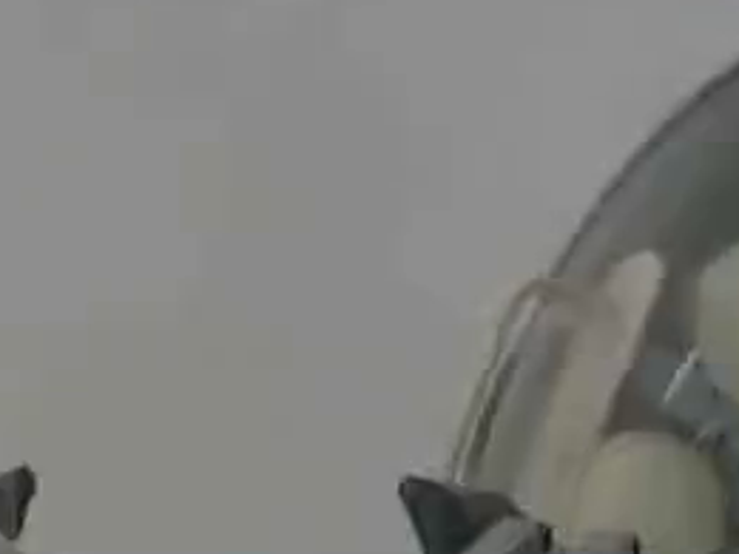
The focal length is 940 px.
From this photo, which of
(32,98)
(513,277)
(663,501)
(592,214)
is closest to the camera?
(663,501)

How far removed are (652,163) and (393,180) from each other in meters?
0.233

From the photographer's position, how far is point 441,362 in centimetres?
64.2

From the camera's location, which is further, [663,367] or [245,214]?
[245,214]

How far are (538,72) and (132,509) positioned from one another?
15.38 inches

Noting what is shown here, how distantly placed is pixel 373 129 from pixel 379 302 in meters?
0.113

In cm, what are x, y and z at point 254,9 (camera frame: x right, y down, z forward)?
(-7.5, -17.3, 60.0)

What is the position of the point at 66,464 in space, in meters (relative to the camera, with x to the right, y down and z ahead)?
(-0.200, 0.125, 0.598)

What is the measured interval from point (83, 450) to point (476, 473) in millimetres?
279

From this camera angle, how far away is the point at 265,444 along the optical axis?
0.623m

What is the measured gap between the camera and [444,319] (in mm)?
640

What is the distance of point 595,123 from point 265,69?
216mm

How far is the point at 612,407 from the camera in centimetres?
43.5

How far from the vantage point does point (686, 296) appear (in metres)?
0.424

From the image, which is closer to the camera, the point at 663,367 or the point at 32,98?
the point at 663,367

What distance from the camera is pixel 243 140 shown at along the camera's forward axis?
23.89 inches

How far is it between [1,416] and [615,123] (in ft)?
1.459

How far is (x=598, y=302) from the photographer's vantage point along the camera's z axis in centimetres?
43.4

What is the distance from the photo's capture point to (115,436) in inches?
23.76

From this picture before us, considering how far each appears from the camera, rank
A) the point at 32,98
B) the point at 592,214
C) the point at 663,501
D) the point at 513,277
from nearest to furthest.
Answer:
1. the point at 663,501
2. the point at 592,214
3. the point at 32,98
4. the point at 513,277

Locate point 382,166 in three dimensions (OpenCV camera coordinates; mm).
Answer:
(6, -72, 624)

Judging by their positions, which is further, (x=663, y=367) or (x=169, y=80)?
(x=169, y=80)

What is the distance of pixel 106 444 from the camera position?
60.3cm
